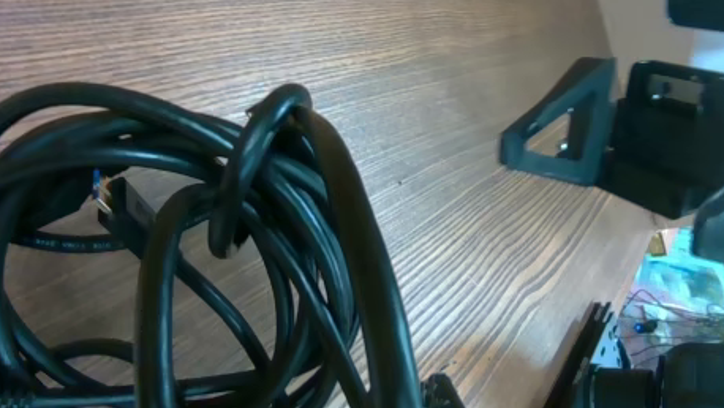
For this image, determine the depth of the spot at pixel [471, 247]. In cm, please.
~43.0 cm.
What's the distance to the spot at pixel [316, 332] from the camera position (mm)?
~143 mm.
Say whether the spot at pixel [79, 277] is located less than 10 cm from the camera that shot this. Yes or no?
No.
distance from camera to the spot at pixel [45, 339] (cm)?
~20.6 cm.
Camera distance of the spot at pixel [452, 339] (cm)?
~38.9 cm.
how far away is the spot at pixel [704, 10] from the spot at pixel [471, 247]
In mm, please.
~264 mm.
